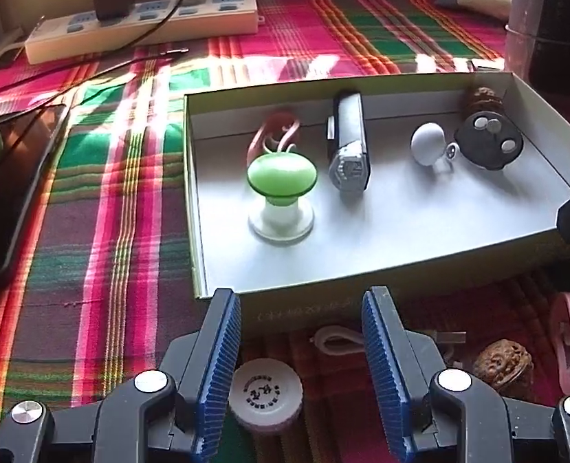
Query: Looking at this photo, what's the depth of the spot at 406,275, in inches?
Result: 6.4 inches.
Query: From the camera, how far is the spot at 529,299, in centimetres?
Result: 18.6 centimetres.
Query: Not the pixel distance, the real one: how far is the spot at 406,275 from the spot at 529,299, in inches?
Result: 3.1 inches.
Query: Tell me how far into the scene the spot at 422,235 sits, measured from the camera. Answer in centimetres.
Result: 21.5 centimetres.
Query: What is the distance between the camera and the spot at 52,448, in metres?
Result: 0.066 metres.
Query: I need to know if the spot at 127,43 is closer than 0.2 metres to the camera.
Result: No.
